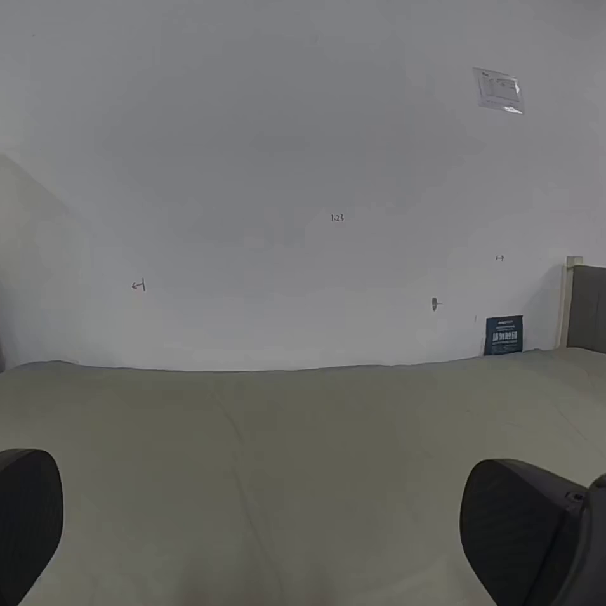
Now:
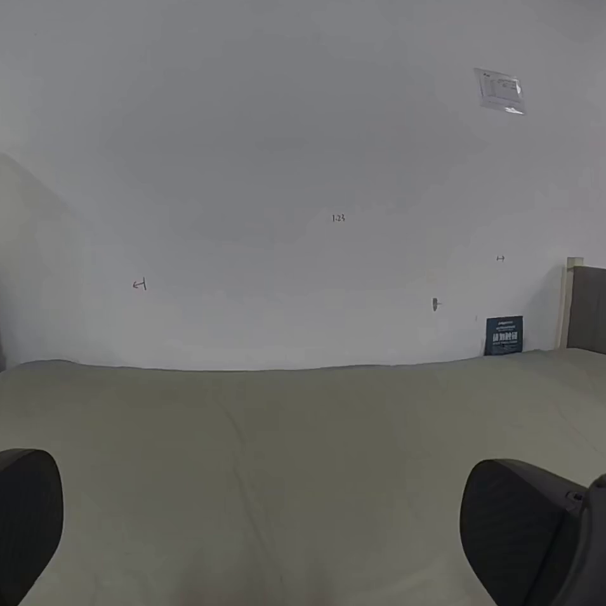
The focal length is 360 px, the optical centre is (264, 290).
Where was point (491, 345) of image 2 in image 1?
[491, 345]
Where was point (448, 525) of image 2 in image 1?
[447, 525]
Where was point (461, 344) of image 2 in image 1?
[460, 344]
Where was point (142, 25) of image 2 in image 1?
[140, 25]
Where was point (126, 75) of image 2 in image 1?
[124, 75]
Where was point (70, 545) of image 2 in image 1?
[69, 546]
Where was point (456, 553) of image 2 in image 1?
[456, 554]
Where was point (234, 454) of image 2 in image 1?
[233, 454]
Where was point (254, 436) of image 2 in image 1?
[253, 437]
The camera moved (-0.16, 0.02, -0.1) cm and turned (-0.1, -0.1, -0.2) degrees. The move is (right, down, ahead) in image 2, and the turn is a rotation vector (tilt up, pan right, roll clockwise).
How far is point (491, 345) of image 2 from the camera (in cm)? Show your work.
Match in image 1: (491, 345)
Lens distortion: too large to triangulate
Depth ≈ 113.6 cm
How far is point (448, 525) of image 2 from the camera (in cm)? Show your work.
Match in image 1: (447, 525)
Lens distortion: too large to triangulate
Depth ≈ 38.3 cm
